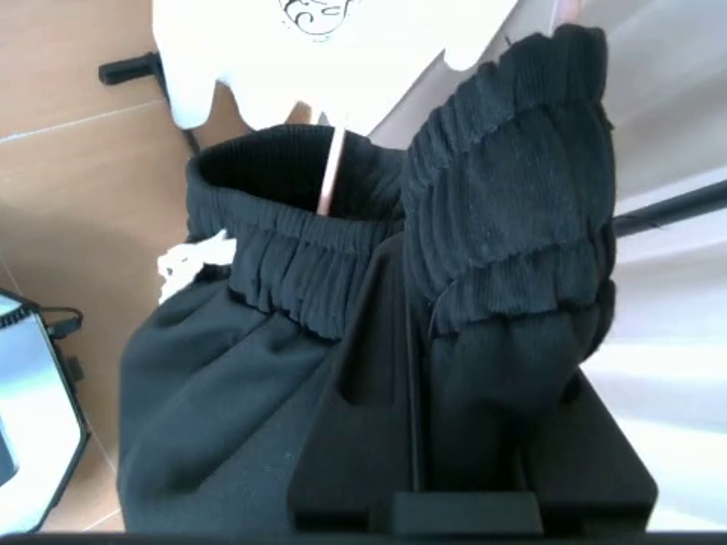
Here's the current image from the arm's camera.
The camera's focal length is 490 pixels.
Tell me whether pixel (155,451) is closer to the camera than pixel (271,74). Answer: yes
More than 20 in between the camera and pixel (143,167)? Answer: yes
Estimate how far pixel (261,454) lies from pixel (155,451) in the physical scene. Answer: 2.1 in
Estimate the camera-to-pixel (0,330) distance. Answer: 32.5 in
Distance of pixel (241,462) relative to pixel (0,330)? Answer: 34.4 in
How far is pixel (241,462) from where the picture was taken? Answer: 5.7 in
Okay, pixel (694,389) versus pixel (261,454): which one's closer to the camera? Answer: pixel (261,454)
